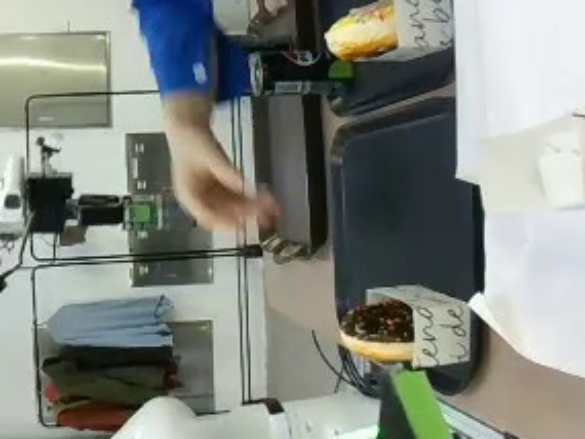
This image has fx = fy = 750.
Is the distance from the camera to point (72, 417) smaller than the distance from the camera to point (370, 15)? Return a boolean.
False
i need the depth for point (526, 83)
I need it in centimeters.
46.6
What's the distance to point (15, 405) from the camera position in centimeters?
421.5
